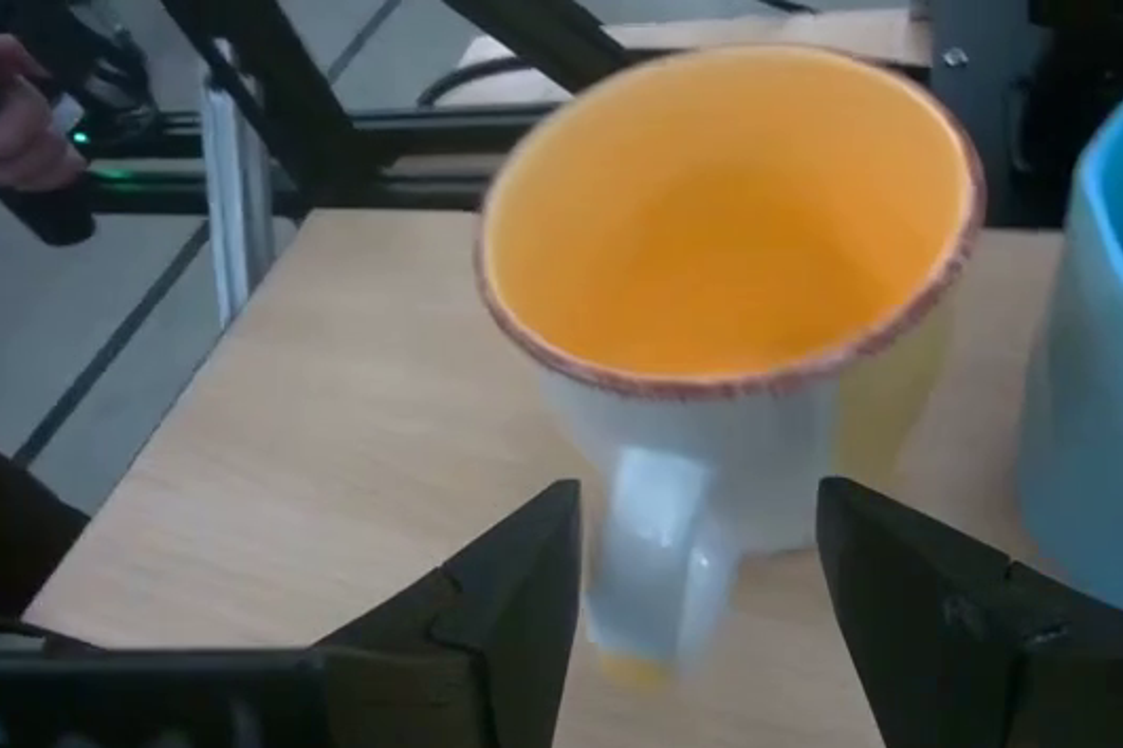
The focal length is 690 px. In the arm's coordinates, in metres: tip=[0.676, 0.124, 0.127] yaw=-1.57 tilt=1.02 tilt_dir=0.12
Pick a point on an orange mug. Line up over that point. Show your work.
Orange mug: pixel (728, 296)
Where the gripper would land: (735, 648)
Offset right in the picture ≈ 0.008 m
Offset up in the picture ≈ 0.074 m
Picture right, in the arm's axes = (cos(yaw), sin(yaw)) = (cos(-1.57), sin(-1.57)) = (0.001, -1.000)
Picture up, in the arm's axes = (-sin(yaw), cos(yaw)) = (1.000, 0.001)
Move = offset right × picture right + offset up × picture up = 0.008 × (0.001, -1.000) + 0.074 × (1.000, 0.001) = (0.074, -0.008) m
Target = tip + move = (0.676, 0.124) + (0.074, -0.008) = (0.750, 0.116) m
Distance to move = √(0.074² + (-0.008)²) = 0.074 m
Lined up already (within 0.02 m)? 0.074 ≥ 0.02, so no
